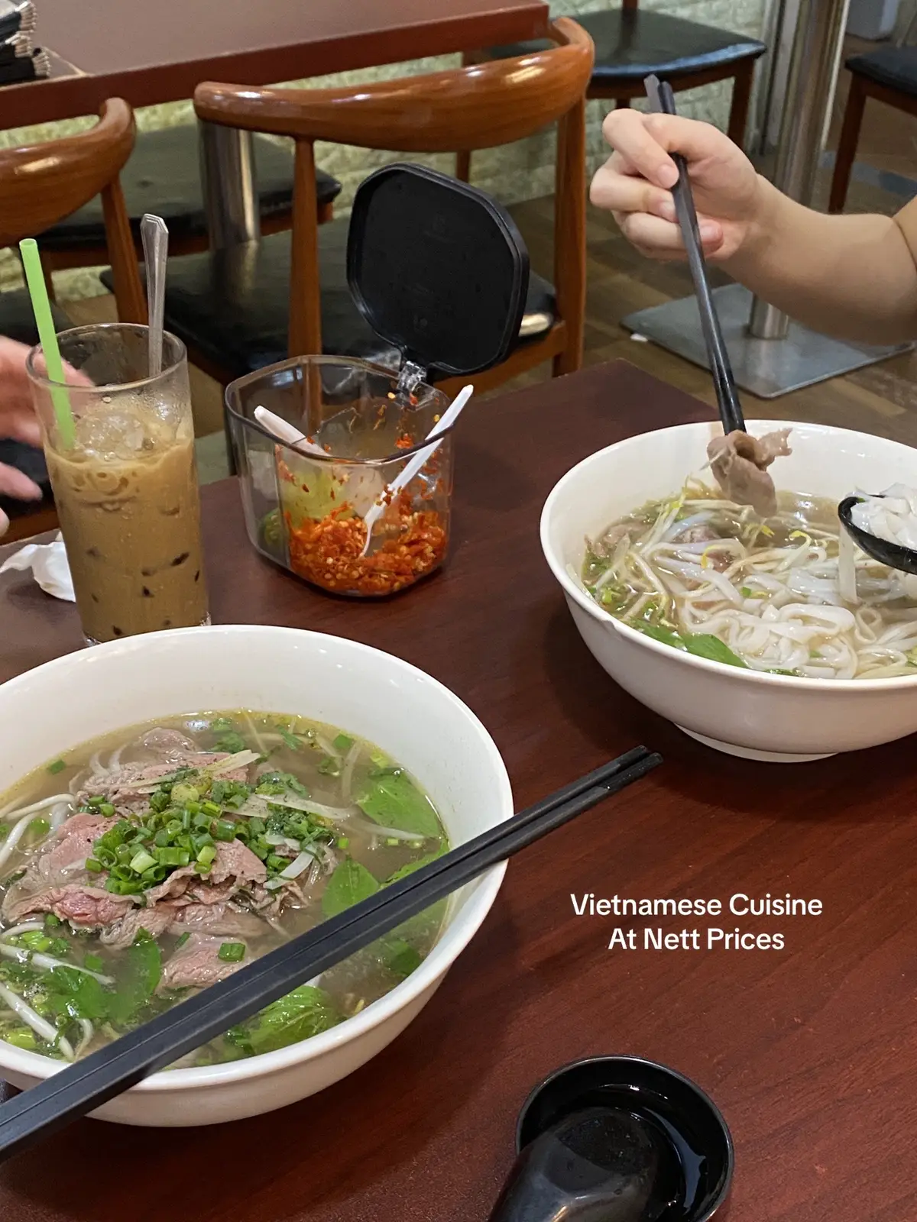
Measure the width of the green drinking straw at x=46, y=337 from the image. Answer in inches. -> 0.3
I'm about to grab the glass of iced coffee at x=124, y=480. How wide is it? Answer in inches. -> 2.6
What is the maximum extent of the glass of iced coffee at x=124, y=480? Answer in inches. -> 5.6
How wide is the black plastic lid at x=435, y=268 where the fingers would close on it? Answer in inches. -> 4.7
What is the depth value of the glass of iced coffee at x=124, y=480? Answer in inches. -> 30.3
